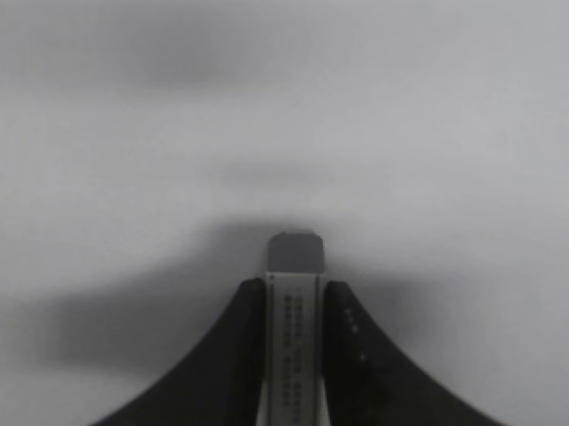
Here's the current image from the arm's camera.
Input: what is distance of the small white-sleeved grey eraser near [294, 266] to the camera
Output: about 11.0 cm
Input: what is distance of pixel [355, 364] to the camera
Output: about 8.0 cm
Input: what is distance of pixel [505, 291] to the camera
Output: about 13.2 cm
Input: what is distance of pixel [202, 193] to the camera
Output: about 11.9 cm
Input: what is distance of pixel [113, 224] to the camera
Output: about 11.7 cm
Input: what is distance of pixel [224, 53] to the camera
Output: about 11.6 cm
